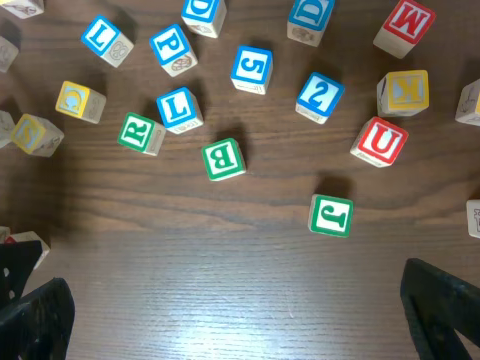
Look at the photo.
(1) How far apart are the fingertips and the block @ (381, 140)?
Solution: Approximately 21.3 centimeters
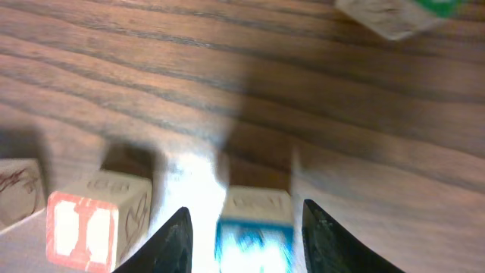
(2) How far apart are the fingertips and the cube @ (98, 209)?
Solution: Approximately 5.5 centimeters
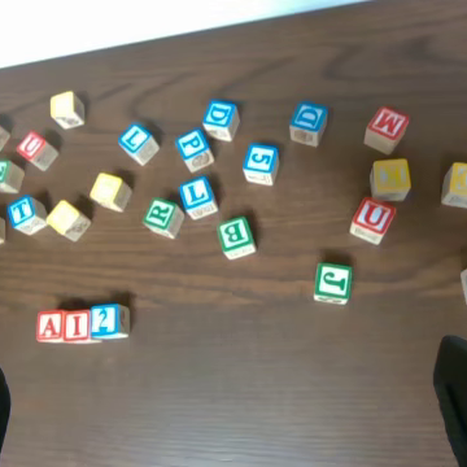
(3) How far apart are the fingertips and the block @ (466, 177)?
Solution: Approximately 37.7 centimeters
